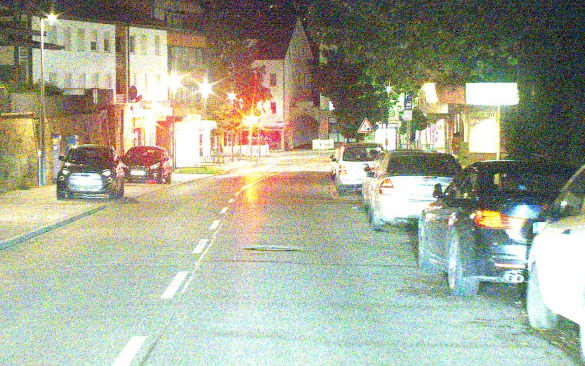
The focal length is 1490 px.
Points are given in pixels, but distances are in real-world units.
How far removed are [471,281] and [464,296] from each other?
0.24 m

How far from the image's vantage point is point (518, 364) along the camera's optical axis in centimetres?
1084

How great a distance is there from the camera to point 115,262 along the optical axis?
20.0m

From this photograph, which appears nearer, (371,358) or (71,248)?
(371,358)

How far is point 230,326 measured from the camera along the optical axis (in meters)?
12.6

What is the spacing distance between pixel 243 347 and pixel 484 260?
152 inches

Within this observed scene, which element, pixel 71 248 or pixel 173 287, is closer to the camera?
pixel 173 287

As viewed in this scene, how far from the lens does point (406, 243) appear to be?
24.4 meters

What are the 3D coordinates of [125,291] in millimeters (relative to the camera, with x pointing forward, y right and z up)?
(16051, -1793, -1154)

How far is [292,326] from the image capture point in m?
12.8

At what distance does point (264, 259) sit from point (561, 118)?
13.5m

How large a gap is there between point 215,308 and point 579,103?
61.8 ft

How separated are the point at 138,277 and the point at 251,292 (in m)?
2.50

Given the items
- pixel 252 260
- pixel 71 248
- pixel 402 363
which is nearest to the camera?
pixel 402 363

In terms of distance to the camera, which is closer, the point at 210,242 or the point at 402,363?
the point at 402,363

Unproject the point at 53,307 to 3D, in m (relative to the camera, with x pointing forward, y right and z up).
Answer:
(14.73, -2.36, -1.22)

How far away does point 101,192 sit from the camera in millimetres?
41700

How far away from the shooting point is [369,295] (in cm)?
1558

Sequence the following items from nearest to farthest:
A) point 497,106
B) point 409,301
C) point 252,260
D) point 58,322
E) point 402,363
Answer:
point 402,363 → point 58,322 → point 409,301 → point 252,260 → point 497,106

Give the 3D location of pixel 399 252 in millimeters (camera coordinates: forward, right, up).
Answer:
(22133, 1587, -1018)

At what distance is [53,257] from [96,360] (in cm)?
1055

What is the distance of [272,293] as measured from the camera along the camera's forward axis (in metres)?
15.8

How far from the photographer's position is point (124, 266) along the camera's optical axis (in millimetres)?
19250
